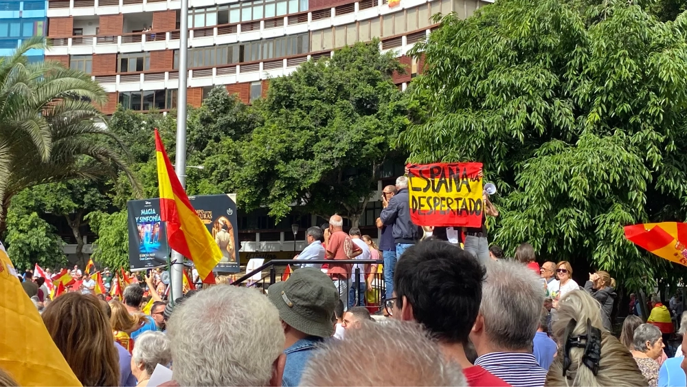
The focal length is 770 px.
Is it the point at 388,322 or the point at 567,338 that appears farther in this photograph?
the point at 567,338

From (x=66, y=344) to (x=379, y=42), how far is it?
38.3m

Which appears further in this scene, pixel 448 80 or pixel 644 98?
pixel 448 80

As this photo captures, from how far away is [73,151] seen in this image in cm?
1681

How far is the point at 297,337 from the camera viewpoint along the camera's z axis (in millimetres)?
3799

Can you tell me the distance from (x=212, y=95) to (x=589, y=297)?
3987 centimetres

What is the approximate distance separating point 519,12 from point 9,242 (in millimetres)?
38535

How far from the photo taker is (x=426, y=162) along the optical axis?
18.2m

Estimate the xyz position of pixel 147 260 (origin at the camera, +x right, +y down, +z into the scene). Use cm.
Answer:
(-337, 116, 1316)

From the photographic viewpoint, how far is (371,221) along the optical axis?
4369 centimetres

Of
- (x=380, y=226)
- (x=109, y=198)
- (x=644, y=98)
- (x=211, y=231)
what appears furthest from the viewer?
(x=109, y=198)

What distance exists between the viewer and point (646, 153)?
50.0ft

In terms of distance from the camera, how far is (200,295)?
2.76 m

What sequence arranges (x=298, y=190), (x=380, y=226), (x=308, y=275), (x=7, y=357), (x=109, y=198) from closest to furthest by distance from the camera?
(x=7, y=357)
(x=308, y=275)
(x=380, y=226)
(x=298, y=190)
(x=109, y=198)

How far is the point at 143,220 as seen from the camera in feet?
44.6

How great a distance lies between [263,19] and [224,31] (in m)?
2.99

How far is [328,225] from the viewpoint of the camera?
4081cm

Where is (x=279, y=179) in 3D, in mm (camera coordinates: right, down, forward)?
(-3093, -695, 36875)

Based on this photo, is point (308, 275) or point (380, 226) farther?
point (380, 226)

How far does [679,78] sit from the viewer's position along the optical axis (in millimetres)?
14289

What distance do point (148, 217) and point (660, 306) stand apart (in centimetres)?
957

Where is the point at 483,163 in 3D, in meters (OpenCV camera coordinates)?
(3.09, -0.67, 16.86)

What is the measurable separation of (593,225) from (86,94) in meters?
11.1
